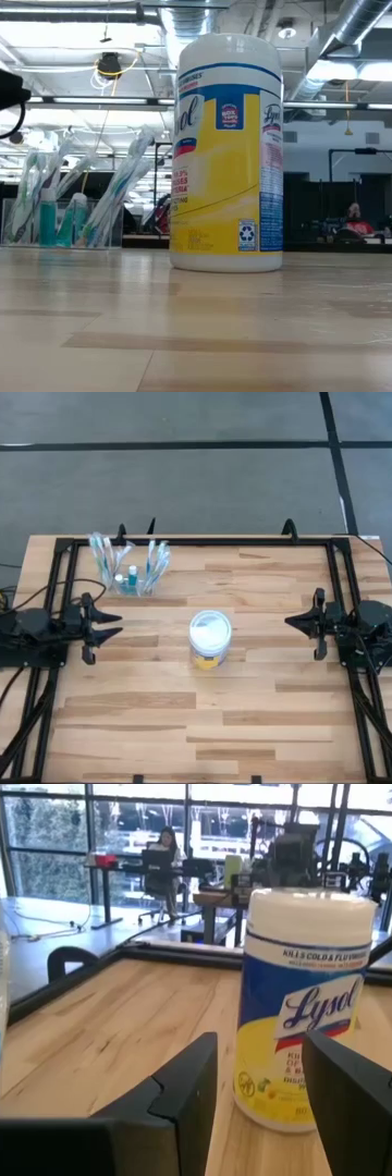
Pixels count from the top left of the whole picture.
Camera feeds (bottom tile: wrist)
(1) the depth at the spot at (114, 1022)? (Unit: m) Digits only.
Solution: 0.525
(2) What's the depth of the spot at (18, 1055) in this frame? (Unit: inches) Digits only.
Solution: 17.4
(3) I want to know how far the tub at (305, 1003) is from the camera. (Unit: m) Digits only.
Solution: 0.271
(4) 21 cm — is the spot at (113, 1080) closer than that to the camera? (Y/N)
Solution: N
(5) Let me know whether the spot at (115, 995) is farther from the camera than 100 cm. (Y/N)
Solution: N
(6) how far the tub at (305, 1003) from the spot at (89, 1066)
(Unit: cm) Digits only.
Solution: 27.0
